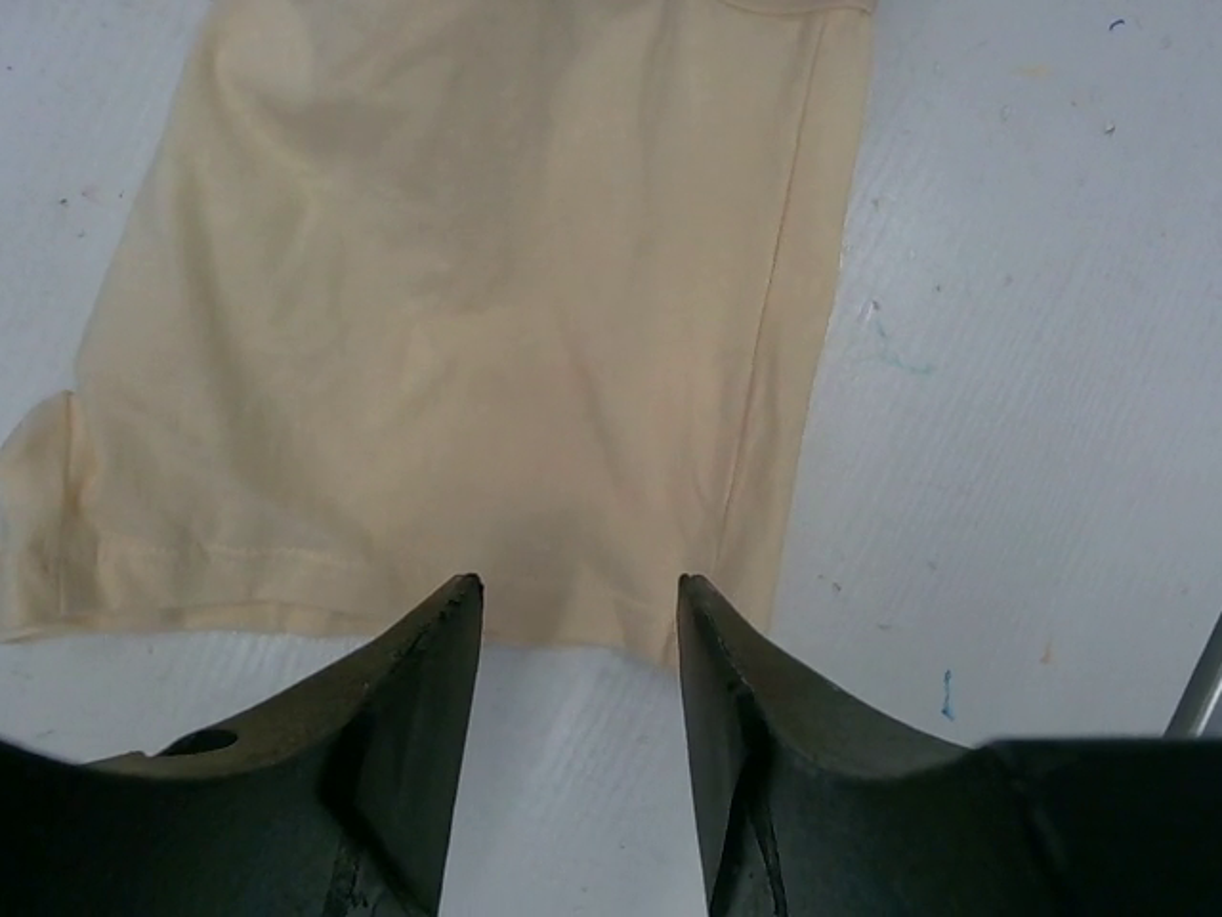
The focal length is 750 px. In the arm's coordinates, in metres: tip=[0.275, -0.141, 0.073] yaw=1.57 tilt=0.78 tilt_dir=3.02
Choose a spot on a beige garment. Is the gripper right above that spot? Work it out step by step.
Beige garment: at (472, 277)
Where the gripper would land: (565, 535)
Error right in the picture ≈ -0.025 m
Error up in the picture ≈ 0.071 m
Picture right, in the arm's axes = (cos(yaw), sin(yaw)) = (cos(1.57), sin(1.57)) = (0.001, 1.000)
Picture up, in the arm's axes = (-sin(yaw), cos(yaw)) = (-1.000, 0.001)
Move = error right × picture right + error up × picture up = -0.025 × (0.001, 1.000) + 0.071 × (-1.000, 0.001) = (-0.071, -0.025) m
New position = tip + move = (0.275, -0.141) + (-0.071, -0.025) = (0.204, -0.166) m
Length of the move = √((-0.071)² + (-0.025)²) = 0.075 m
Lined up (within 0.02 m)? 0.075 ≥ 0.02, so no
